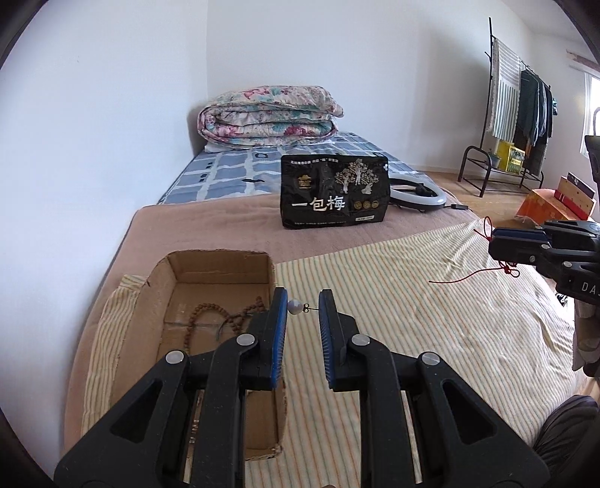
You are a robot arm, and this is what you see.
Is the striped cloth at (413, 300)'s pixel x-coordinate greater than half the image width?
yes
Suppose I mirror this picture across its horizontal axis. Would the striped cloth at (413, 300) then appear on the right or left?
right
